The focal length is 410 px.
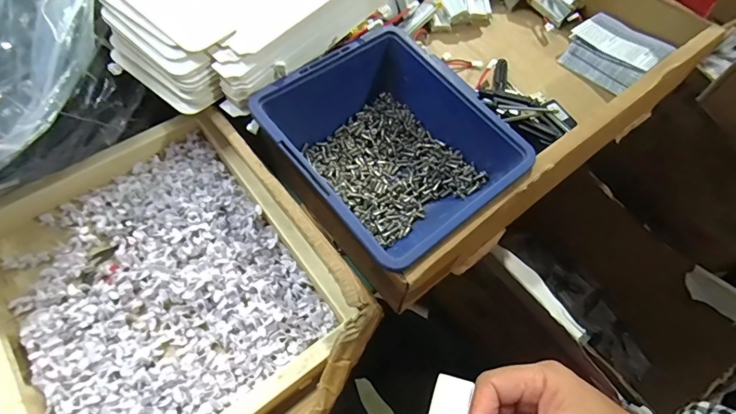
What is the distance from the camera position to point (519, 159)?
25.7cm

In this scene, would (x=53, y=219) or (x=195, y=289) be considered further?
(x=53, y=219)

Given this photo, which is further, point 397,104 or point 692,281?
point 692,281

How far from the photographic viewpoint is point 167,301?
240 millimetres

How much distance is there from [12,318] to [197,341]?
0.104 meters

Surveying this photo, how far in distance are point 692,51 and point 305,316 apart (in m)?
0.338

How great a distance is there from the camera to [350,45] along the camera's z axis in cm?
27.6

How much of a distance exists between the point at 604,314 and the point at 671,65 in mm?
821

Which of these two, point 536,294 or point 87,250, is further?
point 536,294

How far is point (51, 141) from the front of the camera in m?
0.240

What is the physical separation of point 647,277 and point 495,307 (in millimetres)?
290

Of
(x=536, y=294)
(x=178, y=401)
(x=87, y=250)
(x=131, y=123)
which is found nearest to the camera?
(x=178, y=401)

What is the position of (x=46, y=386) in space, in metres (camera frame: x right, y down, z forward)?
(-0.167, 0.093, 0.215)

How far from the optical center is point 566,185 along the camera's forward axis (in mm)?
819

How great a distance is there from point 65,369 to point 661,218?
85.8 centimetres

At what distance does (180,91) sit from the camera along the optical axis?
0.799 feet

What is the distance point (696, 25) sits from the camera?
0.341 m

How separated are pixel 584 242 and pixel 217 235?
0.810 m

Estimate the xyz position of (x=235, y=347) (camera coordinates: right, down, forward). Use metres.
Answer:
(-0.074, 0.078, 0.230)

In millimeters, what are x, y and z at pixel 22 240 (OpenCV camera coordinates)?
(-216, 21, 259)

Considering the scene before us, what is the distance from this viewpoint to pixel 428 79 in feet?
0.929

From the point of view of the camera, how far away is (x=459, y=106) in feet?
0.898

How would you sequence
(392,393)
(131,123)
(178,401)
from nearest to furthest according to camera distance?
1. (178,401)
2. (131,123)
3. (392,393)
